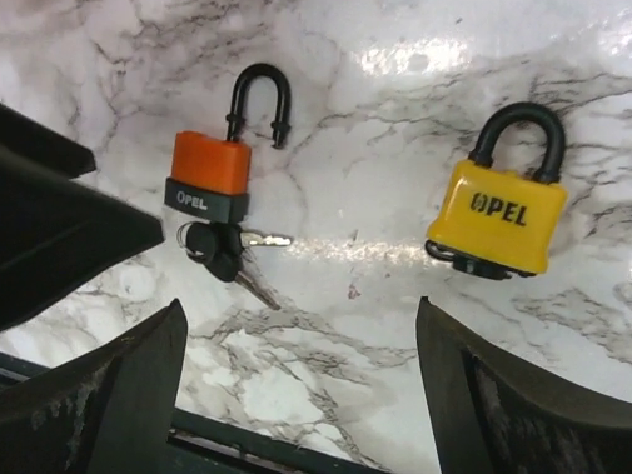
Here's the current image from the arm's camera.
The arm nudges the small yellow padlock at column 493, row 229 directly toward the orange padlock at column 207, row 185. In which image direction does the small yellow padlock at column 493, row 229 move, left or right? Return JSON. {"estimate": "left"}
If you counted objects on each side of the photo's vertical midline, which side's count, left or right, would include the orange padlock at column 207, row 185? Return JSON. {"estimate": "left"}
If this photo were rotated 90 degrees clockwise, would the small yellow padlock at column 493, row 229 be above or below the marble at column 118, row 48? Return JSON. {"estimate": "below"}
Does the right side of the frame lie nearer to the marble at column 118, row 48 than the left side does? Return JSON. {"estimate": "no"}
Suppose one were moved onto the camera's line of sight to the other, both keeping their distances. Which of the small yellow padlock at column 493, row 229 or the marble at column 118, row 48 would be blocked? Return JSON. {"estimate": "the marble"}
